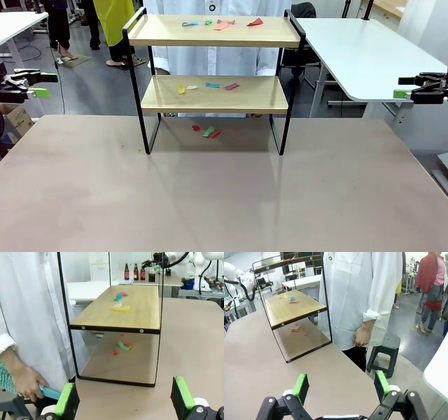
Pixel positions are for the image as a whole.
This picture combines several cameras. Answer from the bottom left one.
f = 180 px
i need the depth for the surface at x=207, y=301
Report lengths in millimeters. ~999 millimeters
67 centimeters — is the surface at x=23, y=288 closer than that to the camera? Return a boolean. true
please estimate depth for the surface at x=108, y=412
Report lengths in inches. ~14.2 inches
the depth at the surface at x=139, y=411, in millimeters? ~357 millimeters
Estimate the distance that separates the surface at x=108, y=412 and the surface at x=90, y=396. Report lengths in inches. ~2.7 inches
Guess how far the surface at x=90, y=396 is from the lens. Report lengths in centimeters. ~40.7 centimeters
